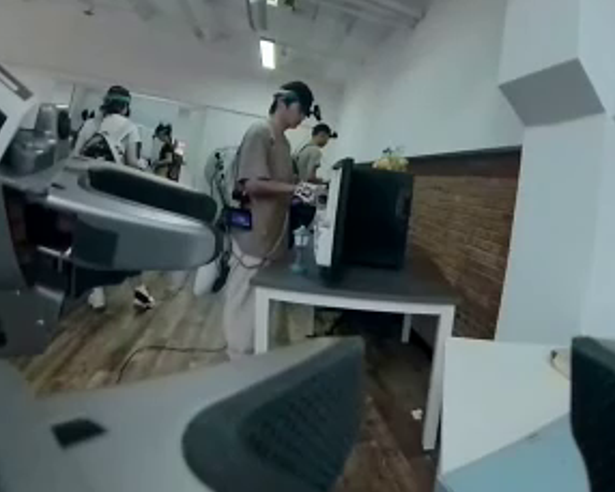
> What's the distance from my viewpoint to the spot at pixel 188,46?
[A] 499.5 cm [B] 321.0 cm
[A] 499.5 cm
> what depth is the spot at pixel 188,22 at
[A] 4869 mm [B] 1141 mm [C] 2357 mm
[A] 4869 mm
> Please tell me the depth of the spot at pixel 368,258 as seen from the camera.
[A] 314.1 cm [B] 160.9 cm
[B] 160.9 cm
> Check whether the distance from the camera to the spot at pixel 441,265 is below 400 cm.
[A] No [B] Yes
[B] Yes
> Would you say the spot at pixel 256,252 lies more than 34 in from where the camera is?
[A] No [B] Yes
[B] Yes
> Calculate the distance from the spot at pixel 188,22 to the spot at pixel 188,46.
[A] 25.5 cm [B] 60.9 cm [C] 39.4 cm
[C] 39.4 cm
